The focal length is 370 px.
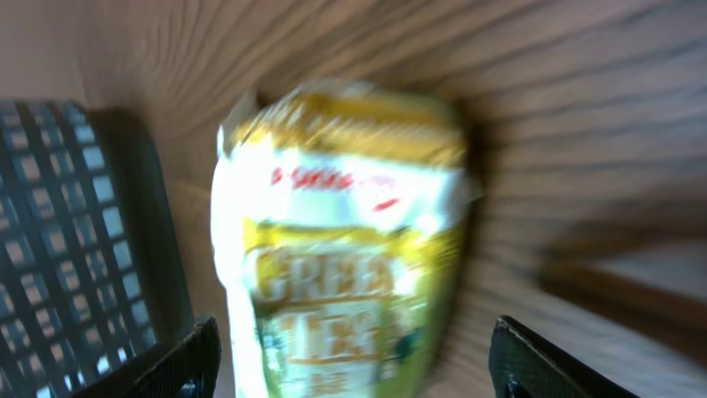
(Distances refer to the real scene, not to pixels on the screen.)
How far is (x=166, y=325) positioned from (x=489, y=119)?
0.418m

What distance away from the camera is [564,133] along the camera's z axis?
88 mm

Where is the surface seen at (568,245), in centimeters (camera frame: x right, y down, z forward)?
(5.5, 1.2, 9.5)

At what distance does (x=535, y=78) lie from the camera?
9.0 centimetres

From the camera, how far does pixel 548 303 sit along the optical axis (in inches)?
4.05

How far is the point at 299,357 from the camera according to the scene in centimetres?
11.1

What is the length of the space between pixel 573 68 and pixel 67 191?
373mm

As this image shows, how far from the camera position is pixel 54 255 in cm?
31.5

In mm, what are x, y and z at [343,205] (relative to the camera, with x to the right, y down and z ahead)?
(-3, 2, 98)

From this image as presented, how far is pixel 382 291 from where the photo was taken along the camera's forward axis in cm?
10.6

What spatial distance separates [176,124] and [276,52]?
0.159m

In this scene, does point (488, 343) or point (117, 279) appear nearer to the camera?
point (488, 343)

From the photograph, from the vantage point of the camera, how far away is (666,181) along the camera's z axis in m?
0.077

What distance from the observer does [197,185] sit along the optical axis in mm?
289

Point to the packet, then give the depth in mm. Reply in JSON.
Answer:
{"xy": [346, 270], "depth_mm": 104}

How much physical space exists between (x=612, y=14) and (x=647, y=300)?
6.4 centimetres

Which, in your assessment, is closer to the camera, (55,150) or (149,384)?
(149,384)

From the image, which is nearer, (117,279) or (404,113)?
(404,113)
